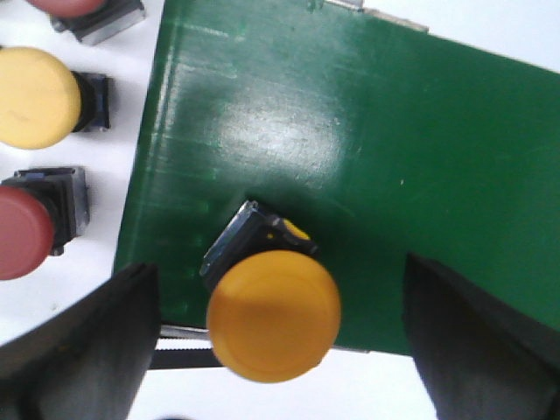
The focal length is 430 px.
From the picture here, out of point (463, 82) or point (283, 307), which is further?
point (463, 82)

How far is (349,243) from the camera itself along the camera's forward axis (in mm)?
203

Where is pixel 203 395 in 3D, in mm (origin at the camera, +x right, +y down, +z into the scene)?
(-50, 132, 283)

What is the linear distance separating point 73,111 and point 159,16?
9.1 cm

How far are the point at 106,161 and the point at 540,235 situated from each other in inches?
9.22

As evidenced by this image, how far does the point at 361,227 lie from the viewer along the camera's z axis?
0.203 meters

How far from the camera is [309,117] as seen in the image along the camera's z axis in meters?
0.189

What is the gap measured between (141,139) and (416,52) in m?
0.125

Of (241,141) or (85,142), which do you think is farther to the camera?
(85,142)

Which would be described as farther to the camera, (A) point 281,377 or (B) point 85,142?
(B) point 85,142

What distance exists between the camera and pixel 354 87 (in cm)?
18.9

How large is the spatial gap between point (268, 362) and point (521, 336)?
8.0 cm

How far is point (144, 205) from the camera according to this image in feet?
0.605

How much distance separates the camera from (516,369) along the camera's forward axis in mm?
69

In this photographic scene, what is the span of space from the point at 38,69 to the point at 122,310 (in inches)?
4.55

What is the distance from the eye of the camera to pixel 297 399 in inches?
11.57

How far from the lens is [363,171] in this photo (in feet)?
0.648

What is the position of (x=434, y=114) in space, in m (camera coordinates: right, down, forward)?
(0.070, -0.036, 0.198)

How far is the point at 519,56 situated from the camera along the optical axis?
0.890 ft

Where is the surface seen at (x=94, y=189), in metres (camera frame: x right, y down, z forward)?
(-0.106, -0.002, 0.248)

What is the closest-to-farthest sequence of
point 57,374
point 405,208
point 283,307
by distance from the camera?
point 57,374, point 283,307, point 405,208

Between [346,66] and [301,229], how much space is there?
0.075m

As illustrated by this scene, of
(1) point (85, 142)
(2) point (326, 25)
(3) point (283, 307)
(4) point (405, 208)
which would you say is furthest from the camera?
(1) point (85, 142)
